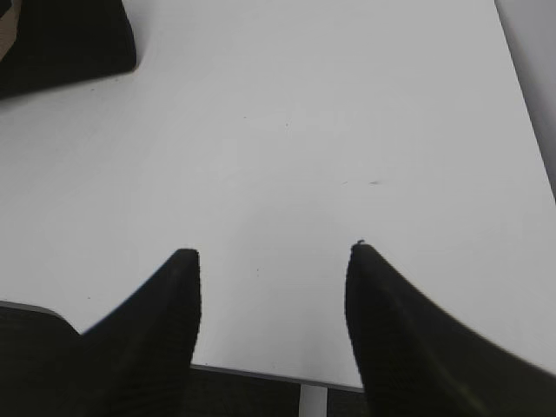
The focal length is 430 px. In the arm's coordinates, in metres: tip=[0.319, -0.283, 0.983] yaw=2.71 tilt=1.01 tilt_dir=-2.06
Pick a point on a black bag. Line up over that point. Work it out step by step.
Black bag: pixel (61, 36)
Spot straight below the gripper: (242, 394)
Offset right in the picture ≈ -0.170 m
Offset up in the picture ≈ 0.280 m
Picture right, in the arm's axes = (cos(yaw), sin(yaw)) = (cos(2.71), sin(2.71)) = (-0.908, 0.418)
Picture up, in the arm's axes = (-sin(yaw), cos(yaw)) = (-0.418, -0.908)
Move = offset right × picture right + offset up × picture up = -0.170 × (-0.908, 0.418) + 0.280 × (-0.418, -0.908) = (0.037, -0.325) m
New position = tip + move = (0.319, -0.283) + (0.037, -0.325) = (0.356, -0.608) m
Length of the move = √(0.037² + (-0.325)²) = 0.327 m
Lined up before moving (within 0.02 m)? 0.327 ≥ 0.02, so no
